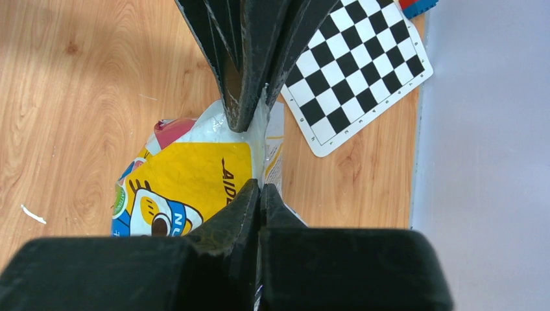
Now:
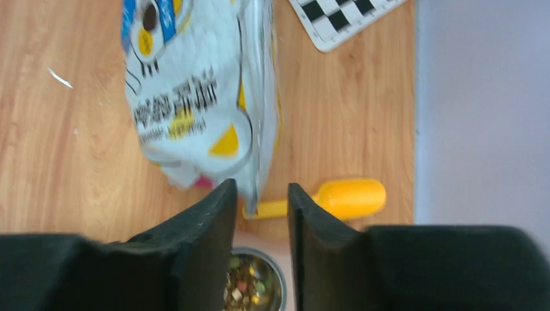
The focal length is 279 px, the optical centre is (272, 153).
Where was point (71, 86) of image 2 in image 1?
[45, 222]
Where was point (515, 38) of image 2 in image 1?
[518, 173]
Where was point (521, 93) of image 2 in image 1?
[519, 235]
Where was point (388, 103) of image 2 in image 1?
[384, 205]
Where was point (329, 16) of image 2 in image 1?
[330, 118]
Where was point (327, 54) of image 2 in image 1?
[324, 158]
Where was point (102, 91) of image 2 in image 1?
[80, 224]
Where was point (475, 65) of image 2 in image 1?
[475, 183]
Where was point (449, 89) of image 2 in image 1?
[446, 197]
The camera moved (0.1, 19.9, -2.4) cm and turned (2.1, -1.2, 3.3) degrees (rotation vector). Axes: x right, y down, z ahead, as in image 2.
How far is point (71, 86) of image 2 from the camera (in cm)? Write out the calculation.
Match in image 1: (45, 222)
Lens distortion: small
Corrected for the turn = (45, 222) rotated by (-2.1, 1.2, -3.3) degrees = (57, 244)
Shift in y = 244 - 86 = 158 px
Pixels from centre = 244 - 153 = 91 px
Depth = (focal length · move down - pixels from centre · move ahead) / shift = (279 · 19.9 - 91 · (-2.4)) / 158 = (5552.1 - (-218.4)) / 158 = 5770.5 / 158 = 36.5 cm
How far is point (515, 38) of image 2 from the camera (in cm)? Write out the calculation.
Match in image 1: (518, 173)
Lens distortion: small
Corrected for the turn = (518, 173) rotated by (-2.1, 1.2, -3.3) degrees = (530, 169)
Shift in y = 169 - 38 = 131 px
Pixels from centre = 169 - 153 = 16 px
Depth = (focal length · move down - pixels from centre · move ahead) / shift = (279 · 19.9 - 16 · (-2.4)) / 131 = (5552.1 - (-38.4)) / 131 = 5590.5 / 131 = 42.7 cm
